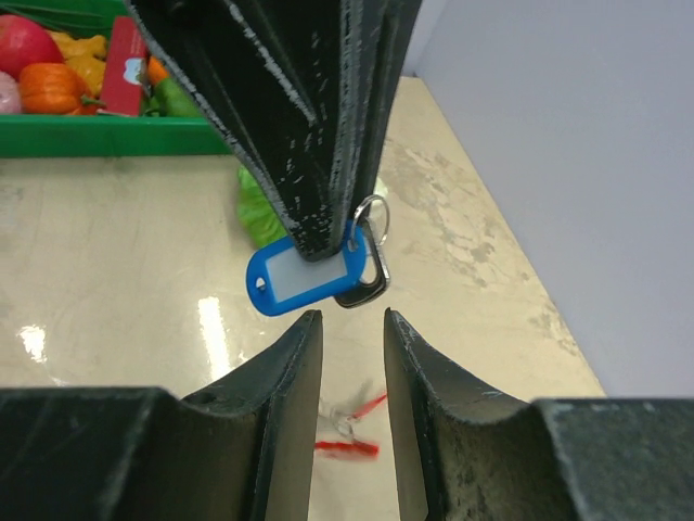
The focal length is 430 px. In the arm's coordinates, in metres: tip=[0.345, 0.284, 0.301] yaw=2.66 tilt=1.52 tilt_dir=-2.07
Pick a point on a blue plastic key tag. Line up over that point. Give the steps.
Blue plastic key tag: at (283, 282)
Going straight down, the gripper lands at: (247, 474)
Error right in the picture ≈ -0.028 m, after correcting for the viewing angle (in raw pixels, the point is right of the landing spot)
Error up in the picture ≈ -0.001 m
Picture right, in the arm's axes = (cos(yaw), sin(yaw)) = (cos(2.66), sin(2.66)) = (-0.886, 0.463)
Picture up, in the arm's axes = (-sin(yaw), cos(yaw)) = (-0.463, -0.886)
Move = error right · picture right + error up · picture up = -0.028 · (-0.886, 0.463) + (-0.001) · (-0.463, -0.886) = (0.025, -0.012) m
New position = tip + move = (0.345, 0.284) + (0.025, -0.012) = (0.370, 0.272) m
Distance to move = √(0.025² + (-0.012)²) = 0.028 m
Lined up to begin with (within 0.02 m)? 0.028 ≥ 0.02, so no
